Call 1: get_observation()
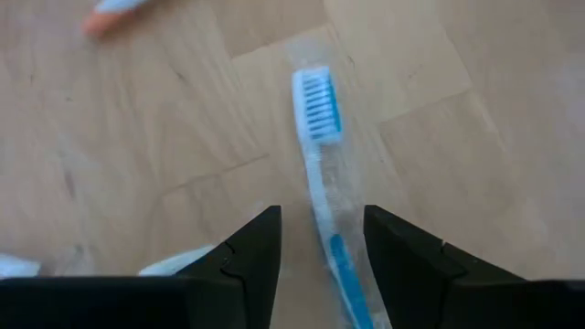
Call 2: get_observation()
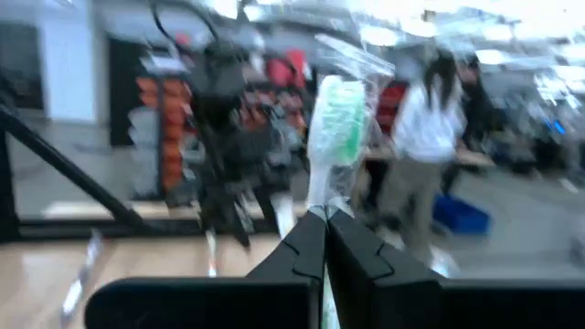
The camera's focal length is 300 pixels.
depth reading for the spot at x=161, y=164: 2539 mm
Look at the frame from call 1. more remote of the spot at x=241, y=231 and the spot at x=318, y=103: The spot at x=318, y=103
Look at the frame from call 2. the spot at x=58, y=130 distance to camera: 4093 mm
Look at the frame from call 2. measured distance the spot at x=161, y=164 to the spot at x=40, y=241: 2134 mm
